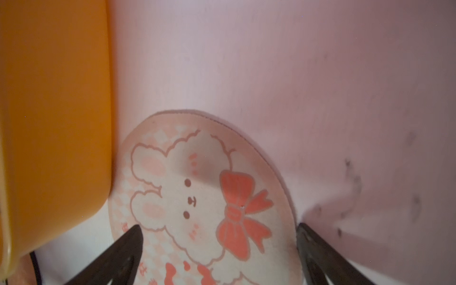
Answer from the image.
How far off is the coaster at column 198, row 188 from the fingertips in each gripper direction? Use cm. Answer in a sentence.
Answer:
1.8cm to the left, 0.4cm up and 3.1cm forward to get there.
